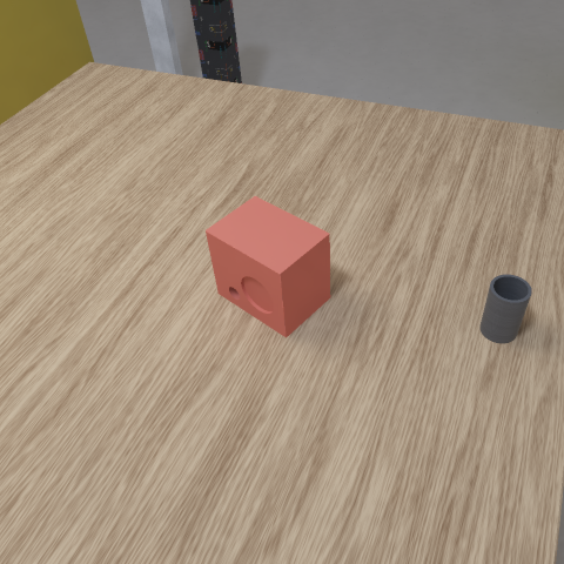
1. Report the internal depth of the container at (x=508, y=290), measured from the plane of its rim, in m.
0.058 m
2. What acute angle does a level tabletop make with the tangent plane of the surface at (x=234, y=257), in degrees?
90°
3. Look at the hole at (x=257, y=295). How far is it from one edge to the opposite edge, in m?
0.046 m
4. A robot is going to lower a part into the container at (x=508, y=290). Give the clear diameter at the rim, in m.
0.031 m
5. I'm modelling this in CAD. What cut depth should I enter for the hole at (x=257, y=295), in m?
0.004 m
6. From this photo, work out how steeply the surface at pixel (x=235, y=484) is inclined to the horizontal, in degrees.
0°
